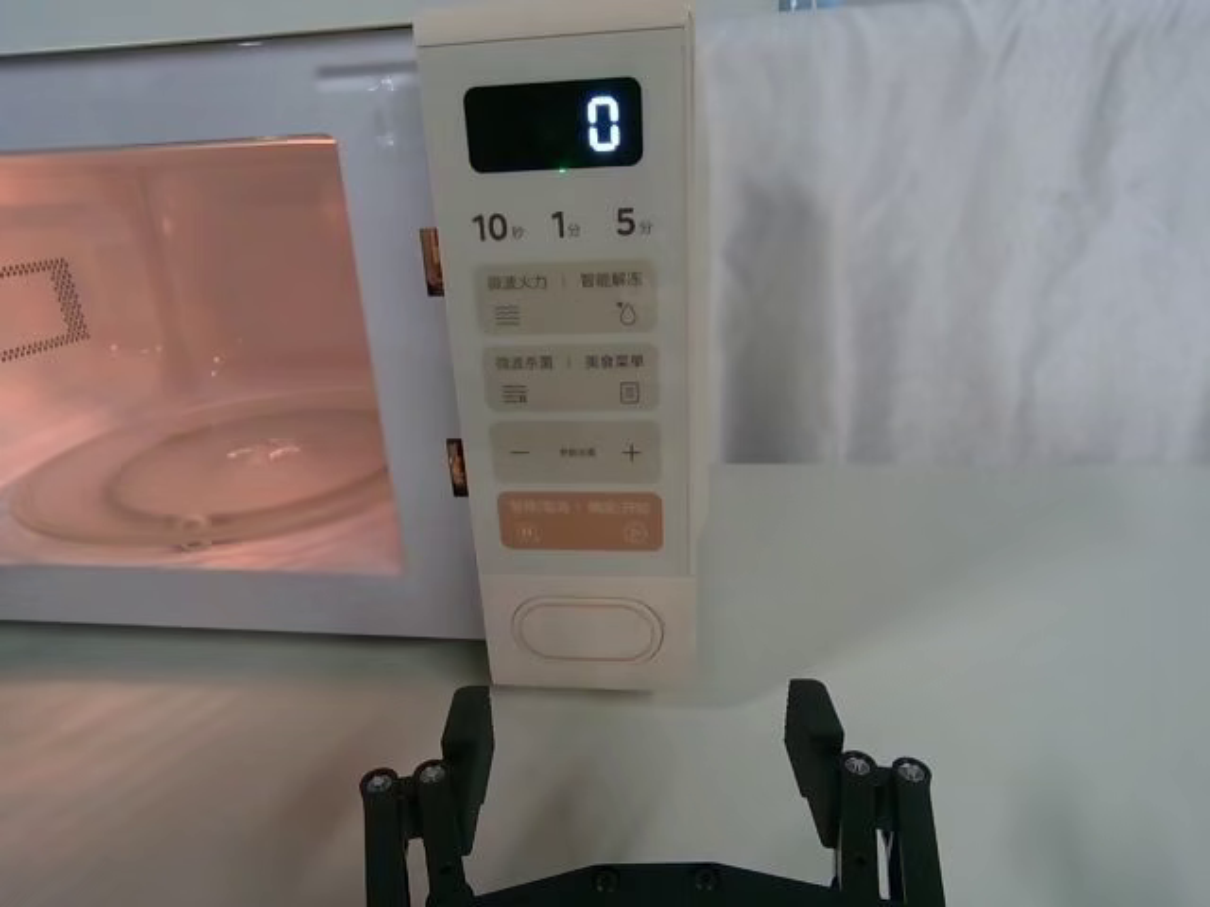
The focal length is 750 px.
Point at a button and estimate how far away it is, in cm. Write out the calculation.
Position in the image: (590, 630)
Edge pixels: (515, 630), (662, 630)
Apparent size = 662 − 515 = 147 px
Real size ≈ 5.7 cm
Distance = focal length × real size ÷ apparent size = 750 × 5.7 ÷ 147 = 29.1 cm
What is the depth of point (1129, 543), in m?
0.41
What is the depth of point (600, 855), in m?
0.24
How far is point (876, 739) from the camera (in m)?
0.28
